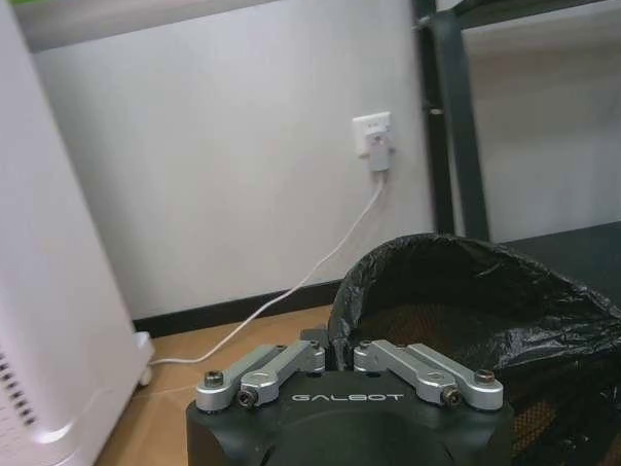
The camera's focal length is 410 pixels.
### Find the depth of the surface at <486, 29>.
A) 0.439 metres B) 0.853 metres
B

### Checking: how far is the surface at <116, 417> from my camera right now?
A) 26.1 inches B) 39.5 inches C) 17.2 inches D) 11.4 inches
A

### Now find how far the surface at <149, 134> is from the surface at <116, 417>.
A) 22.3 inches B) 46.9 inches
A

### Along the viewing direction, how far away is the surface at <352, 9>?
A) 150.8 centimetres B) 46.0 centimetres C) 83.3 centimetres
C

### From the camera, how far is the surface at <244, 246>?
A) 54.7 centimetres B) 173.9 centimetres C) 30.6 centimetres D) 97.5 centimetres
D

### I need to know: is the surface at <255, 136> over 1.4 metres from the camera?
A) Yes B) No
B

